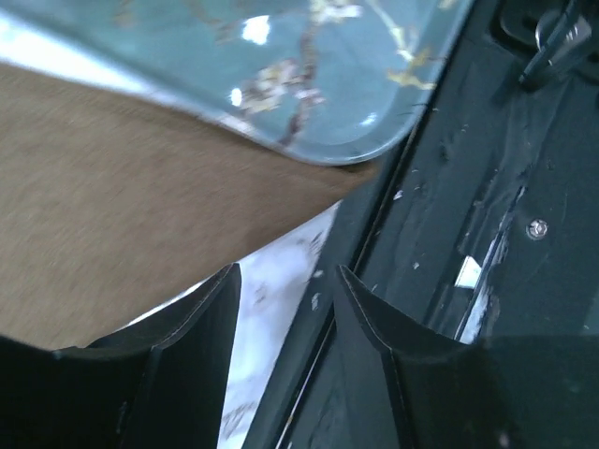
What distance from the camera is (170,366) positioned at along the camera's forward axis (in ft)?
0.242

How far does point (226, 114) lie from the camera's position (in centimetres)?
15.8

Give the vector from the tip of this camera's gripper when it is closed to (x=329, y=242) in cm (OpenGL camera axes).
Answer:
(2.0, 1.2, -3.3)

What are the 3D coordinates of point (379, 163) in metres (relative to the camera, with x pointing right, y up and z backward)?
(0.039, 0.033, -0.185)

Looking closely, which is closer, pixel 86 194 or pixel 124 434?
pixel 124 434

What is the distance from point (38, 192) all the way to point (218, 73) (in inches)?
3.86

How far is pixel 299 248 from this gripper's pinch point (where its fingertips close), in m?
0.033

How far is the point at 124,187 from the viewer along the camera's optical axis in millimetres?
168

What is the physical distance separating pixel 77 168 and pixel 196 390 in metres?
0.127

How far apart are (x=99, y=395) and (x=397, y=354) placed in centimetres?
4.6

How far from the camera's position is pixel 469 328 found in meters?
0.187

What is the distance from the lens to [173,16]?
16.8 cm

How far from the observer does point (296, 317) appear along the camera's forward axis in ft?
0.593

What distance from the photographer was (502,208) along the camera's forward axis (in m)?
0.190

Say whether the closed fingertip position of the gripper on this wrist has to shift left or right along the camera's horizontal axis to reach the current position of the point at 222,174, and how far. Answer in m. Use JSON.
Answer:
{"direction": "left", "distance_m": 0.030}

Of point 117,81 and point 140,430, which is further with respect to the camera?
point 117,81

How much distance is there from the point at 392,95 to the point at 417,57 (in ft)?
0.070

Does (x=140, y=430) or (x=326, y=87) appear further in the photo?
(x=326, y=87)

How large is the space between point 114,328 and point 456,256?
6.69 inches

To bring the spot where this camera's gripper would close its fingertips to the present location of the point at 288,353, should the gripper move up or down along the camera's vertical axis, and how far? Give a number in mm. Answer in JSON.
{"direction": "down", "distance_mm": 43}

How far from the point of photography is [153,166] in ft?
0.553

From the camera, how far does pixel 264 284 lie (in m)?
0.178

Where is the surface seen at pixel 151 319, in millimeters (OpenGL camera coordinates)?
(-38, -23, -92)

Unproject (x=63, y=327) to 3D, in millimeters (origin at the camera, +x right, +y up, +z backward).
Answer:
(-109, -45, -165)

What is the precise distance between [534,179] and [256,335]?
164mm
